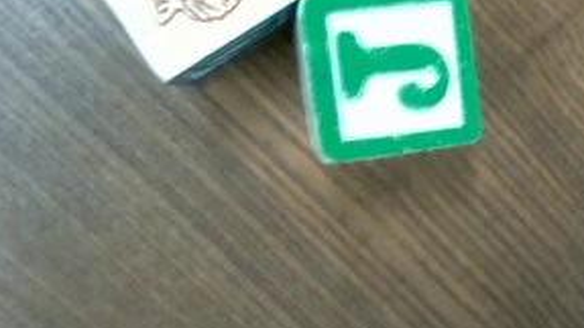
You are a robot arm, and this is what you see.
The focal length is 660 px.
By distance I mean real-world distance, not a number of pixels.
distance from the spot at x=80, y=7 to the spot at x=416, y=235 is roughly nine centimetres
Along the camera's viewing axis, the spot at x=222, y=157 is fifteen centimetres out.
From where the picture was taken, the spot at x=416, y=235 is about fifteen centimetres away.
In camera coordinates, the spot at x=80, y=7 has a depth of fourteen centimetres.
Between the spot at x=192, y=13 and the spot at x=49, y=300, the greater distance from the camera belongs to the spot at x=49, y=300.
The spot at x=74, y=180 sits fifteen centimetres from the camera.
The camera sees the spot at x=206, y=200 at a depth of fifteen centimetres.
